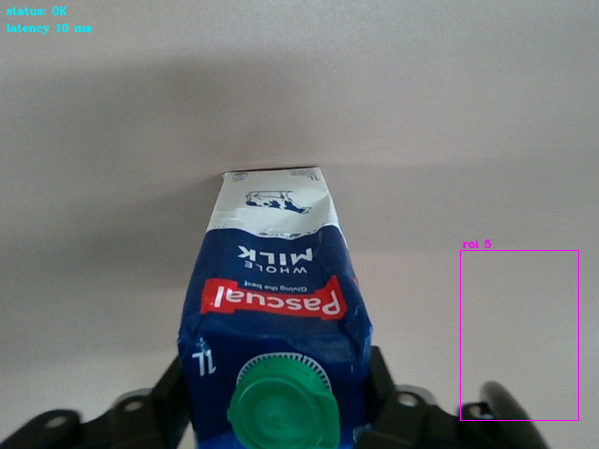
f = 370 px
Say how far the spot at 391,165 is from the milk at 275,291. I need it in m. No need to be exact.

0.18

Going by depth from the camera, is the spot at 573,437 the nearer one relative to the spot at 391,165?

no

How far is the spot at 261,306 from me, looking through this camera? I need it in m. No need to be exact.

0.14

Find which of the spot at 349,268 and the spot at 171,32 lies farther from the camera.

spot at 171,32

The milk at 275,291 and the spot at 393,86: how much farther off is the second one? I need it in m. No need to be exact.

0.11

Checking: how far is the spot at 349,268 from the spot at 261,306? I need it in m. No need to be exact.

0.05

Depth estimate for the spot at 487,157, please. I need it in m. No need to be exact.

0.29

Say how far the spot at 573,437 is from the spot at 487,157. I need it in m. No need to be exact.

0.43

